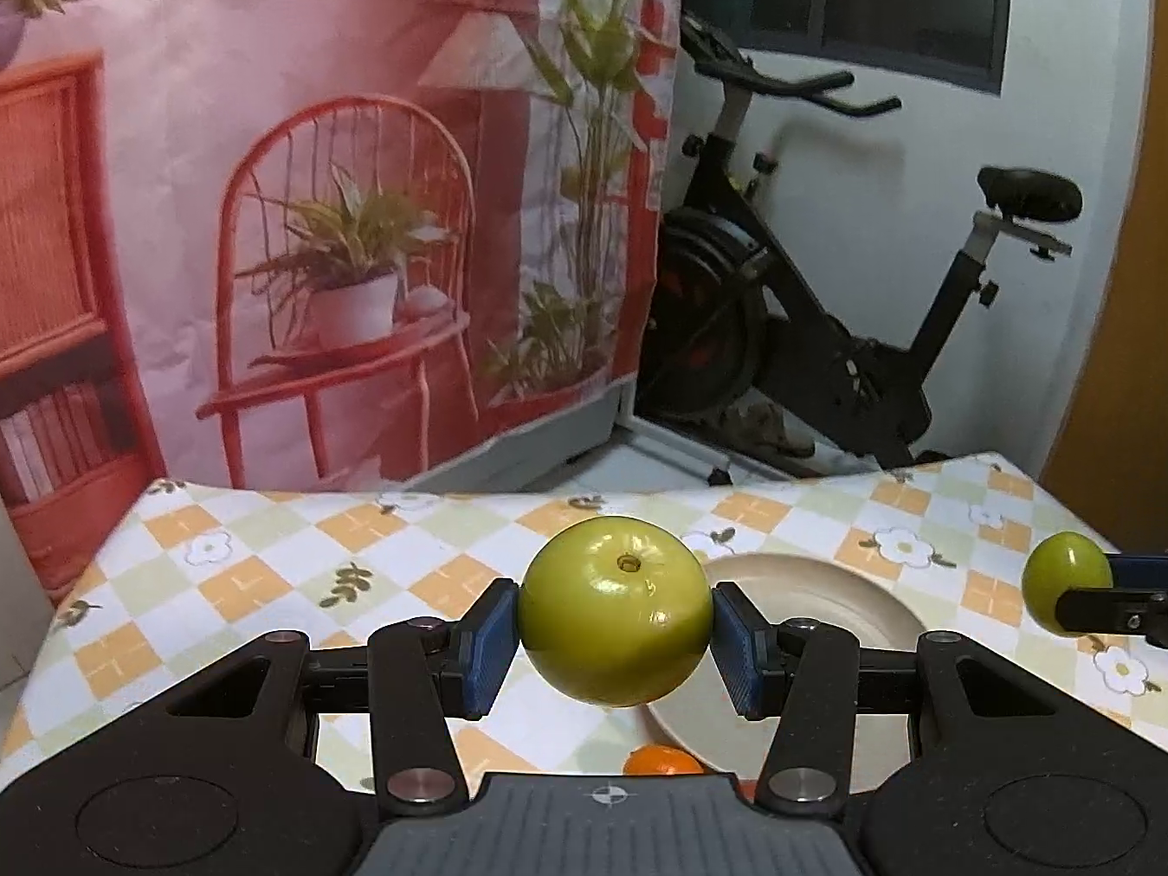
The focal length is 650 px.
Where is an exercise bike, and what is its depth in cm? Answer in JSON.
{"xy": [713, 338], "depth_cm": 143.5}
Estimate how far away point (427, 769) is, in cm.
6.3
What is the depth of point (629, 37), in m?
1.023
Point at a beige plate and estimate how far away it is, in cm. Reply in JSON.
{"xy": [693, 713], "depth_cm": 34.2}
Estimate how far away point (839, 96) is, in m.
1.306
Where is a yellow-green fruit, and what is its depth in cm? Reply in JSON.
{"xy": [612, 596], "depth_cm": 13.5}
